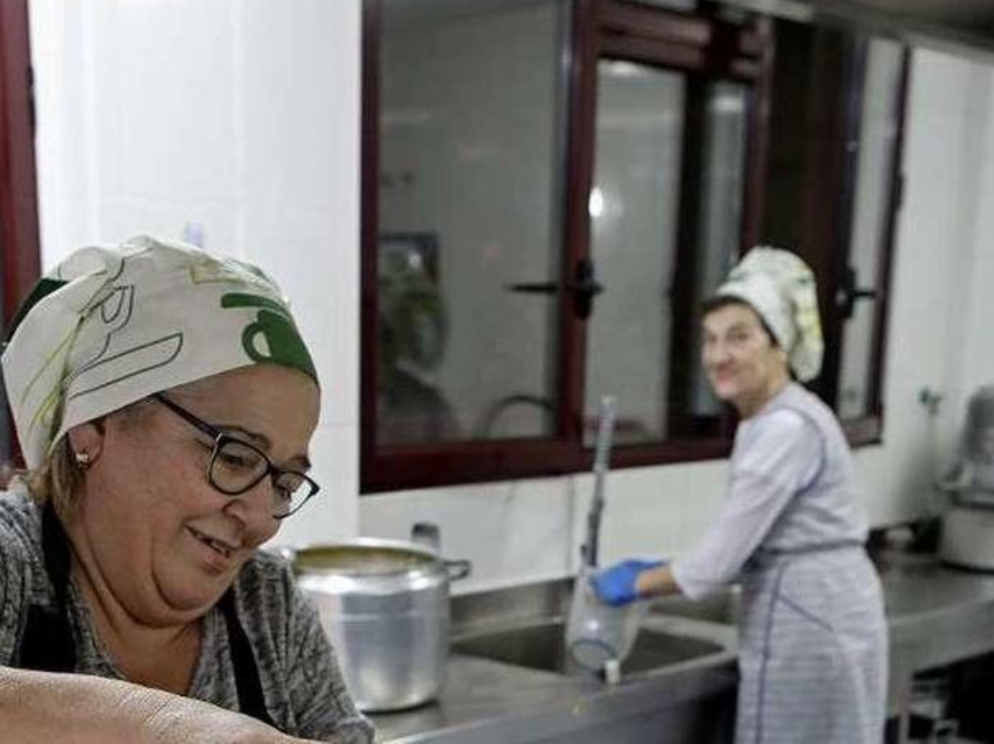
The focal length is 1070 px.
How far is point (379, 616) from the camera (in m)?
1.628
